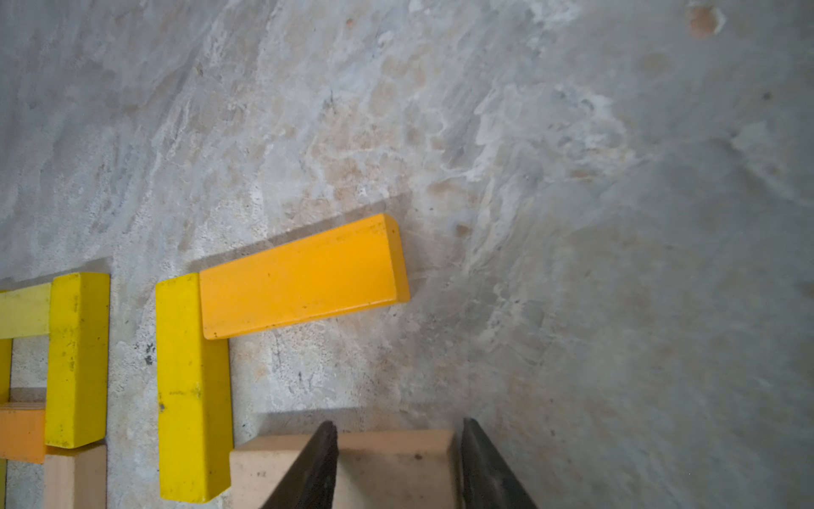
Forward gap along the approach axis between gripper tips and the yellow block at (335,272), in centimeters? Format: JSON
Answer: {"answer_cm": 2.9}
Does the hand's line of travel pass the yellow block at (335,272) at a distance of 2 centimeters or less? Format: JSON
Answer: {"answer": false}
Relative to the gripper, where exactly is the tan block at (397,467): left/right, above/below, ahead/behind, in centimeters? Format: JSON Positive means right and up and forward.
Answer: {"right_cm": 0.0, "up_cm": -0.7, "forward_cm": -0.7}
